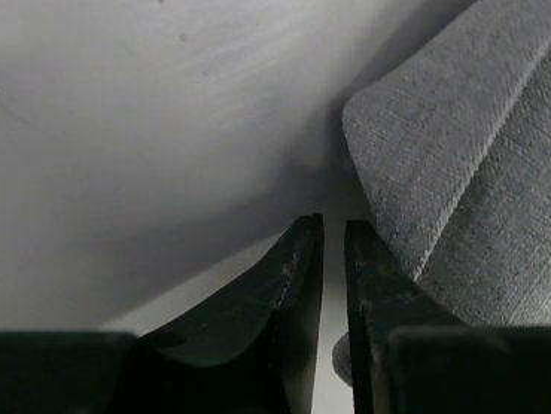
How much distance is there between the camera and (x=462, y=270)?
147 millimetres

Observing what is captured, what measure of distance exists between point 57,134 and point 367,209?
0.088 metres

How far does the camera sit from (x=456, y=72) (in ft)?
0.415

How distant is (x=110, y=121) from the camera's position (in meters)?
0.112

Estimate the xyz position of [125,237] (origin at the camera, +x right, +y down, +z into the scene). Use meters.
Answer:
(-0.031, 0.006, 0.128)

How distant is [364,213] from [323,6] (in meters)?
0.066

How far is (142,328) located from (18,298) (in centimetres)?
3.2

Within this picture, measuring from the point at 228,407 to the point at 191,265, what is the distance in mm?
79

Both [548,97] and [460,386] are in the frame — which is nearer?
[460,386]

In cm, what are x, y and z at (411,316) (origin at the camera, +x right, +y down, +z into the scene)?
(1.9, 1.5, 8.2)

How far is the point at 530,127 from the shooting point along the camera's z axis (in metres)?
0.138

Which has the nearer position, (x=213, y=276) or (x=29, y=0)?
(x=29, y=0)

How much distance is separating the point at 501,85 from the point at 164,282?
89mm

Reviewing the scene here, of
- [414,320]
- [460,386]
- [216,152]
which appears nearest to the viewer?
[460,386]

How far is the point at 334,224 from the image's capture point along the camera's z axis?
0.534 ft

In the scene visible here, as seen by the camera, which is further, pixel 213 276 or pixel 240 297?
pixel 213 276

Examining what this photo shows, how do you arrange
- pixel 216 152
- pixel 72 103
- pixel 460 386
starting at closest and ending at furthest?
pixel 460 386, pixel 72 103, pixel 216 152

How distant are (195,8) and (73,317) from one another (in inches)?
2.83

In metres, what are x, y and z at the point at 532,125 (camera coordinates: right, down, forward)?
(0.064, -0.020, 0.138)

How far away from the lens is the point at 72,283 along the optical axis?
0.421ft

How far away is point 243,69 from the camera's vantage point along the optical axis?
0.119 metres

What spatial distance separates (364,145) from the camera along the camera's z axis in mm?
135

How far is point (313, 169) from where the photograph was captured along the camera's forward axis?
146mm
